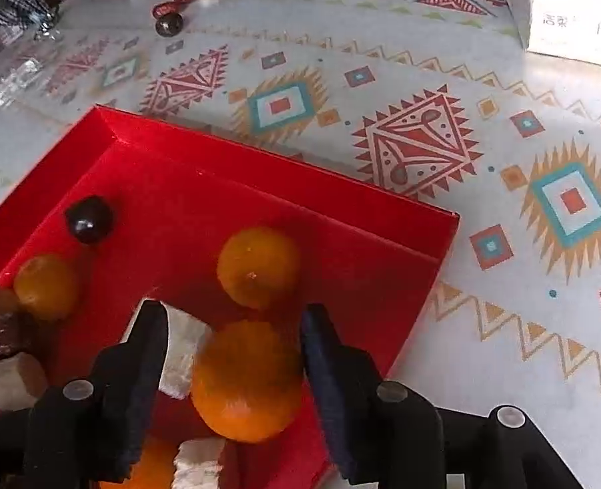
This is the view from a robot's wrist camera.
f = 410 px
Which of the red tray seen at [371, 206] and pixel [229, 474] is at the front, depth-wise?

pixel [229, 474]

Pixel [191, 151] and the orange seen at [247, 380]: which one is nearer to the camera?

the orange seen at [247, 380]

distance from the orange seen at [247, 380] to the red tray seen at [371, 206]? Report lengths in inches.

3.6 inches

is pixel [553, 13] further away than 3.5 inches from cam
Yes or no?

yes

How far do you reckon pixel [269, 111] is from pixel [465, 262]? Report lengths in inches.

6.1 inches

How do pixel [141, 26] and pixel [269, 111] compare, which is closer to the camera?

pixel [269, 111]

I want to know how far pixel [141, 26] is from pixel [361, 107]. Report lengths in inches.

11.9 inches

Say whether pixel [465, 262] is located less than 10 inches from the camera that shot this. Yes or no?

yes

